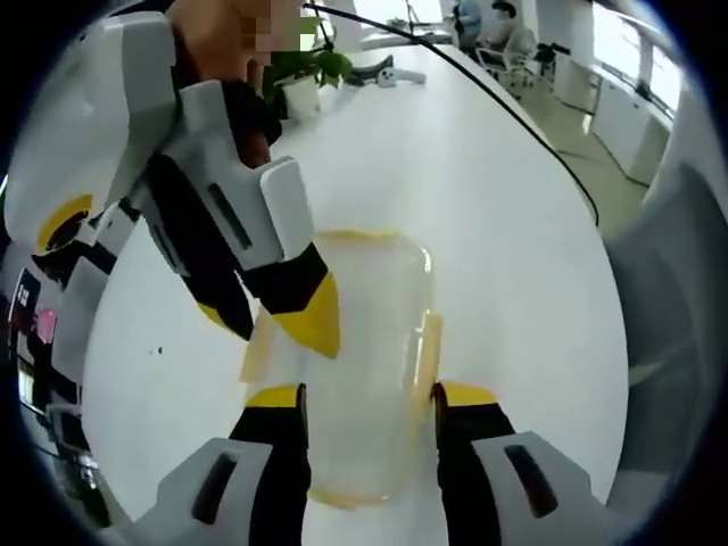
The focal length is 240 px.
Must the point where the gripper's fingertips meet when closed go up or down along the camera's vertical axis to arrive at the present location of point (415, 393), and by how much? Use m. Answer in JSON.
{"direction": "down", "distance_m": 0.045}

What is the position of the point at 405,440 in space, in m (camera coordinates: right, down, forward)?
(0.028, 0.131, 0.156)

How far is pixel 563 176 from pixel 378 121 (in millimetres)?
349

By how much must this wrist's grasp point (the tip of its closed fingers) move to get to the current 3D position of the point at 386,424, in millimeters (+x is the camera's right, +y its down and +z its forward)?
(15, 70, 42)

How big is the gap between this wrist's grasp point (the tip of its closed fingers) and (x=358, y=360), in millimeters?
78

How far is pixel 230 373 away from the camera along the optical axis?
0.212m

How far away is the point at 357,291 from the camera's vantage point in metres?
0.231

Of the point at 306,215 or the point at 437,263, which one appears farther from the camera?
the point at 437,263

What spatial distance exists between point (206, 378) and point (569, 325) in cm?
38.6

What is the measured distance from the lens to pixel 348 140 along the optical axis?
15.14 inches

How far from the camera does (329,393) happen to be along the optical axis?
18.8 cm

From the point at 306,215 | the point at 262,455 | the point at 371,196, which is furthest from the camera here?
the point at 371,196

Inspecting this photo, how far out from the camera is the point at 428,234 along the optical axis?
247 millimetres

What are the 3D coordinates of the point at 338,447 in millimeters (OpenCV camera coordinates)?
(-27, 144, 162)

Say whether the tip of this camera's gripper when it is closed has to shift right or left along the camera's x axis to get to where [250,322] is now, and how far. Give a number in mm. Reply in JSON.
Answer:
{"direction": "left", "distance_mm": 76}

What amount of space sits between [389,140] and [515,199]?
22.5 cm

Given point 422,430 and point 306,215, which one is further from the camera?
point 422,430

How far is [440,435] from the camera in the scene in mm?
70

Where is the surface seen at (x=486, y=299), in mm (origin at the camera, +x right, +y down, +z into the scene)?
(104, 23, 200)

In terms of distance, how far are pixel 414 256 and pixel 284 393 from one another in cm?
18.2

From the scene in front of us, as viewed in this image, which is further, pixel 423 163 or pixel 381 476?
pixel 423 163

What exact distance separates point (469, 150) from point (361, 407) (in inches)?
14.16

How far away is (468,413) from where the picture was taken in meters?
0.073

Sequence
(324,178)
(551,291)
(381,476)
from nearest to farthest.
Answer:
(381,476), (551,291), (324,178)

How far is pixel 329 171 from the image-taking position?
1.129ft

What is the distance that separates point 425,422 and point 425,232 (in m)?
0.184

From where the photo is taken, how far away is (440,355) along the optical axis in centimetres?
18.6
